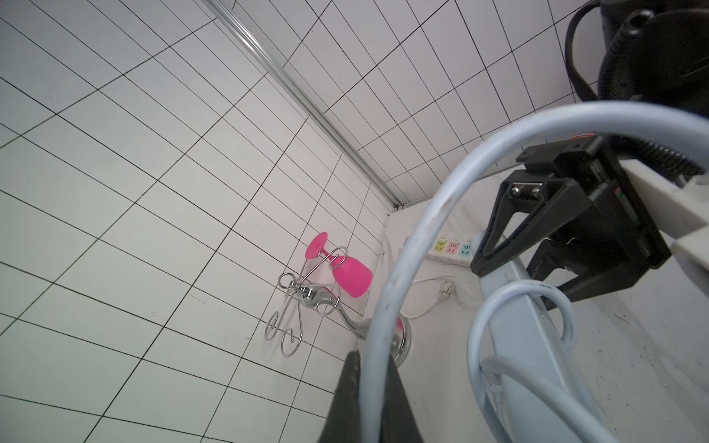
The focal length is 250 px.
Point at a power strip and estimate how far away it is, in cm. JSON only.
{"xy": [451, 250], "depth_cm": 64.4}
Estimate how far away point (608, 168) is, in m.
0.159
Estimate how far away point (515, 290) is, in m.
0.143
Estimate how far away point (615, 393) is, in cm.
35.3
